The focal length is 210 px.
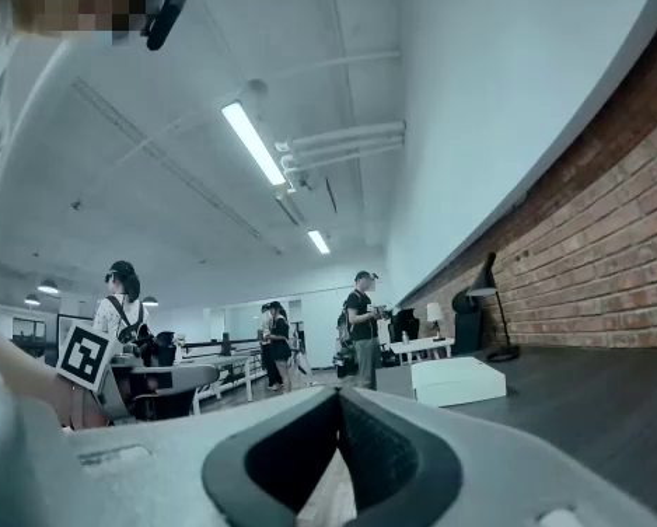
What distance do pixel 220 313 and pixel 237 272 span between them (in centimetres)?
118.9

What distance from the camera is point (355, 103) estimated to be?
6.367 ft

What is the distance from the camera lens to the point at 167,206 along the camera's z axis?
3.487 metres

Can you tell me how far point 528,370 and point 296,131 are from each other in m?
2.996

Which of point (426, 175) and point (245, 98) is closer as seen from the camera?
point (426, 175)

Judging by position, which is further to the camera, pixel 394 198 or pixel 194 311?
pixel 194 311

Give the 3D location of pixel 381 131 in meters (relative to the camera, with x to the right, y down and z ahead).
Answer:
(0.514, -1.331, 1.918)

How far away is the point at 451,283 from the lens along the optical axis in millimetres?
1790

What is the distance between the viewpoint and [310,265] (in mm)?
5532

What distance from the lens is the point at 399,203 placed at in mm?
2838

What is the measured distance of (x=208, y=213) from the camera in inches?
154.78

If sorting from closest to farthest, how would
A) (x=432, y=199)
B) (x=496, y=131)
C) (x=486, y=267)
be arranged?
(x=496, y=131) → (x=486, y=267) → (x=432, y=199)

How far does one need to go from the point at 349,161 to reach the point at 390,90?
121.1cm

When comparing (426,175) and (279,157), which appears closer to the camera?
(426,175)

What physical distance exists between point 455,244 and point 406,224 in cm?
137.2

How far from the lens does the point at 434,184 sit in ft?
4.939

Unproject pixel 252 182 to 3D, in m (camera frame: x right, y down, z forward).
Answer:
(-1.255, -1.345, 3.357)

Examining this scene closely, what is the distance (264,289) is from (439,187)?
479.6 centimetres

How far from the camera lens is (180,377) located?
201mm

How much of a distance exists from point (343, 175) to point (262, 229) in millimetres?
2458

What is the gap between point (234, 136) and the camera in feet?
8.027

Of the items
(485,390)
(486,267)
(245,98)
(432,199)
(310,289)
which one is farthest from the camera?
(310,289)

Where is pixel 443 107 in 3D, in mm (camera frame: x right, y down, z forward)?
(690, -982, 1059)
